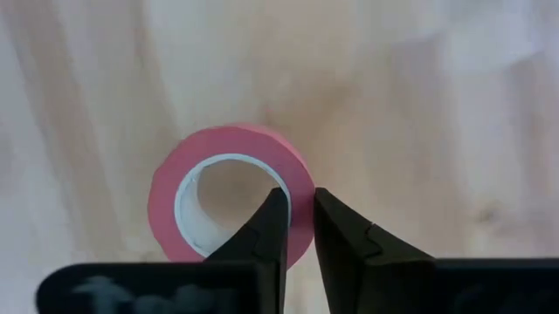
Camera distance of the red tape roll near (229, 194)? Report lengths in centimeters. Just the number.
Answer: 15.1
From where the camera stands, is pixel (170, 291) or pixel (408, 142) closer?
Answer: pixel (170, 291)
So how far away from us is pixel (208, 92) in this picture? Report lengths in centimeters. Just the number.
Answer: 14.3
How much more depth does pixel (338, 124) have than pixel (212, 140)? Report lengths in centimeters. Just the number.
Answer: 4.2
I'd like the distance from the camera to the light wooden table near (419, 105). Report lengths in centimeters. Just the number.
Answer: 14.1
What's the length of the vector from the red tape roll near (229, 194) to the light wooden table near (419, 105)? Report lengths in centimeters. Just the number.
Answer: 10.7
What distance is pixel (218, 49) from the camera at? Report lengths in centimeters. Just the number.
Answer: 14.0
